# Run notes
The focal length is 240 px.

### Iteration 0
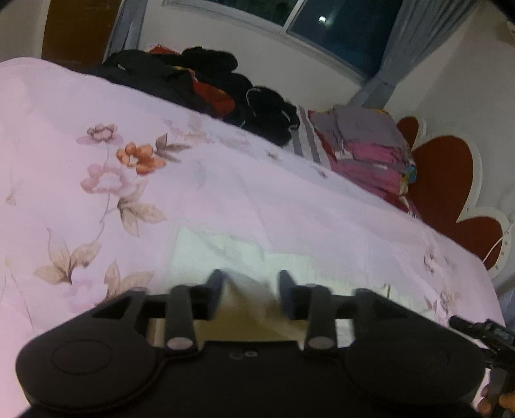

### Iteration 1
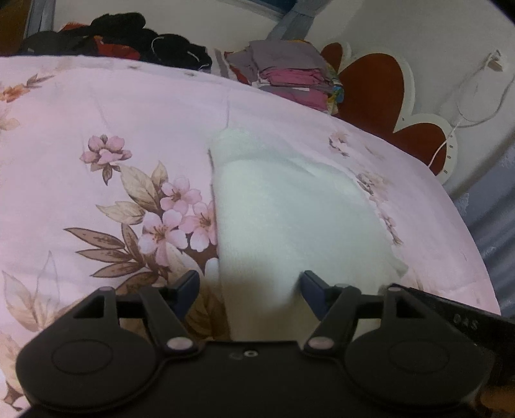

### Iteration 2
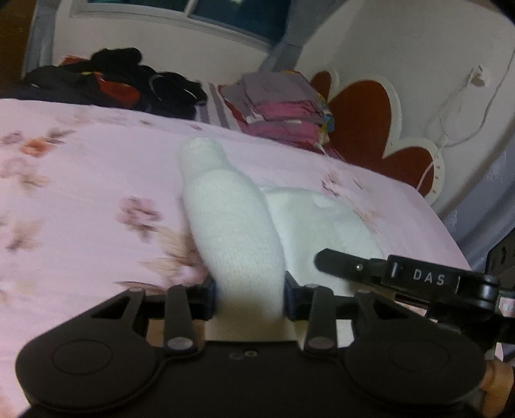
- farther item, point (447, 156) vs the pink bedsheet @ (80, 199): point (447, 156)
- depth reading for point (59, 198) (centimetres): 21.4
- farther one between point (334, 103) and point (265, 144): point (334, 103)
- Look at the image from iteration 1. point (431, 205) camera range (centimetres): 53.2
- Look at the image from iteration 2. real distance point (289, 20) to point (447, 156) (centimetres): 142.0
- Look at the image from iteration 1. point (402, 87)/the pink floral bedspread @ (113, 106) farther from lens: point (402, 87)
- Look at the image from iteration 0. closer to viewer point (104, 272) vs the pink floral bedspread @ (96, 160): point (104, 272)
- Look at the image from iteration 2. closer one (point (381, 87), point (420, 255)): point (420, 255)
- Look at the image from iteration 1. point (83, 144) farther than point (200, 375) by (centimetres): 13.5
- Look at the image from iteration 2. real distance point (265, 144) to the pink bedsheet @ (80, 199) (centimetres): 38.7
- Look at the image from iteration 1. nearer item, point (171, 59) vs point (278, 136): point (278, 136)
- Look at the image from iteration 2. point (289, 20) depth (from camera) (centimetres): 130.8
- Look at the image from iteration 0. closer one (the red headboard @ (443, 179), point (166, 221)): point (166, 221)
